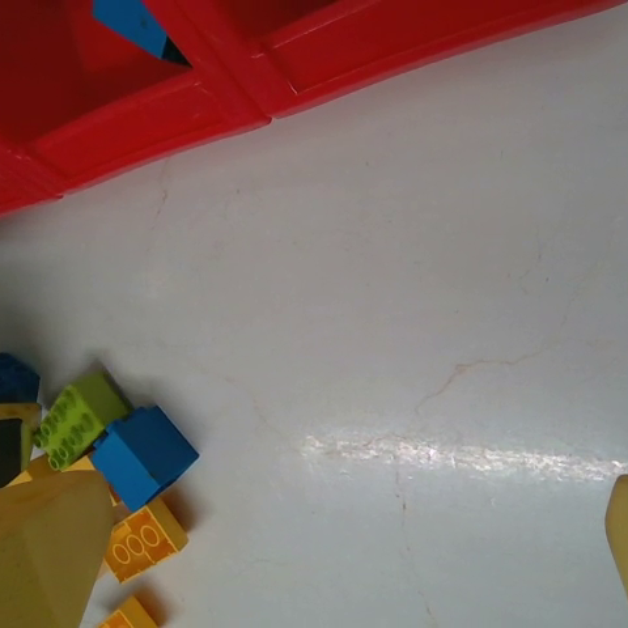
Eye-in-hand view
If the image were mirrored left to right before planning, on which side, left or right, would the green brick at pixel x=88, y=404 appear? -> right
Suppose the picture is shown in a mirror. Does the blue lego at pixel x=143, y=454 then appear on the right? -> yes
